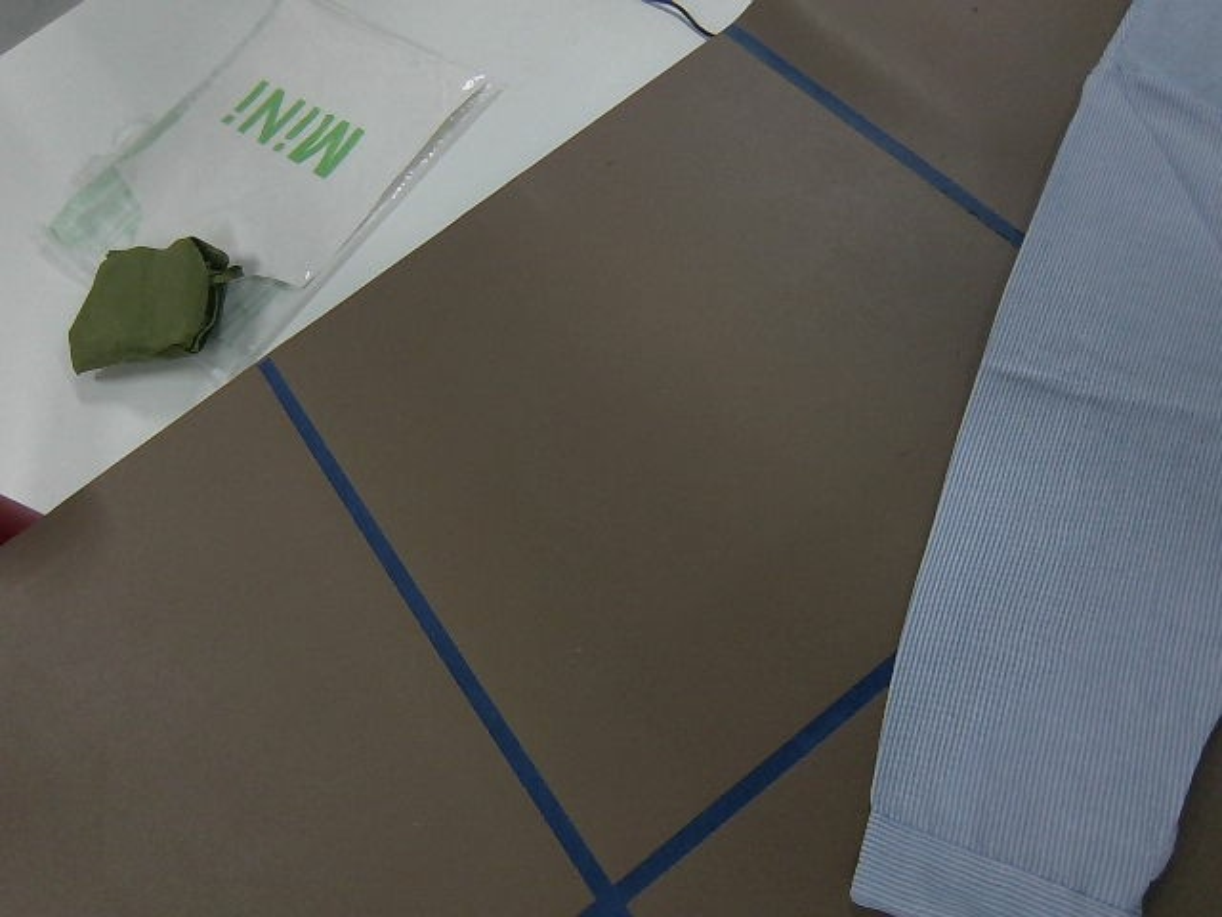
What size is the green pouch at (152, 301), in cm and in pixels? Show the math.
Physical size ≈ 12.6 cm
Endpoints: (77, 315), (223, 289)
Apparent size = sqrt((223 - 77)^2 + (315 - 289)^2) = 148 px
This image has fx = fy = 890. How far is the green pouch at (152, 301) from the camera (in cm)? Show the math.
Distance = focal length * physical size / apparent size = 890 * 12.6 / 148 = 75.8 cm
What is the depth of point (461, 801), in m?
0.448
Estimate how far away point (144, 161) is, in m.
0.852
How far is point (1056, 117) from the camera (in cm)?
54.7
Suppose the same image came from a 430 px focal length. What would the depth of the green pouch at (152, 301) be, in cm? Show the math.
Distance = focal length * physical size / apparent size = 430 * 12.6 / 148 = 36.6 cm
